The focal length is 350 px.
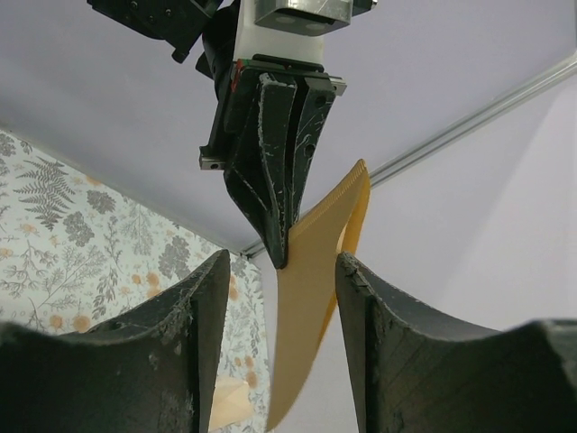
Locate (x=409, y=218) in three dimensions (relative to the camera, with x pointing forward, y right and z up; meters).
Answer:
(0.839, 0.292, -0.002)

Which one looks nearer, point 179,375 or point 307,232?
point 179,375

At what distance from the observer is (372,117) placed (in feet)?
2.63

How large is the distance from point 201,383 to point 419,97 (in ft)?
2.68

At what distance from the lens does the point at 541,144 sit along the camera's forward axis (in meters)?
0.73

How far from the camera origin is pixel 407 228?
83.0 centimetres

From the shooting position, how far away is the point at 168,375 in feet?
0.24

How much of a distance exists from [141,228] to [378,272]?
0.55 meters

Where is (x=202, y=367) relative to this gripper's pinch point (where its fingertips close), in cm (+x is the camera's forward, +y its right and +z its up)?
(-4.9, -2.2, -2.5)

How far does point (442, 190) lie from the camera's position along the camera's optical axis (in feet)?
2.69

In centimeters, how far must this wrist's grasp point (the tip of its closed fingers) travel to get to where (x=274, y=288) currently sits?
88.6

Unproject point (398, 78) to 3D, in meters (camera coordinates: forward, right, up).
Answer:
(0.734, 0.232, 0.292)

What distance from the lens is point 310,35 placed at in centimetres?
21.4

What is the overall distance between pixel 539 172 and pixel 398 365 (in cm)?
81.0

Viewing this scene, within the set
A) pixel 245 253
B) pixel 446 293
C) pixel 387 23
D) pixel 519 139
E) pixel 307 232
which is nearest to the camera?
pixel 307 232

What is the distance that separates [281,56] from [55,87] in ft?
2.01

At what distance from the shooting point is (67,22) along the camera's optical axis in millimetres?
563

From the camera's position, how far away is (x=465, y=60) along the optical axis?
731 millimetres

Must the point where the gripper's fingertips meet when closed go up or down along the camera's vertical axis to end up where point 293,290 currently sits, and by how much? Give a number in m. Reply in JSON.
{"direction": "down", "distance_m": 0.027}

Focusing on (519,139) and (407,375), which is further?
(519,139)

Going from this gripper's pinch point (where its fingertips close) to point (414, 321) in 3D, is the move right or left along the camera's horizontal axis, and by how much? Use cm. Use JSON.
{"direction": "right", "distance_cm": 3.0}

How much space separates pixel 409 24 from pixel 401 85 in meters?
0.12

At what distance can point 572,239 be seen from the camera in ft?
2.04

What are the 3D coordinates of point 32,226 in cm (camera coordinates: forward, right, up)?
(59.4, -43.2, -1.5)

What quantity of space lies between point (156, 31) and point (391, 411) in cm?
27.6

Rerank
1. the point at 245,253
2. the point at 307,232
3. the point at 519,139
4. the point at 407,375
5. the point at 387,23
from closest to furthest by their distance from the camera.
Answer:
the point at 407,375
the point at 307,232
the point at 387,23
the point at 519,139
the point at 245,253
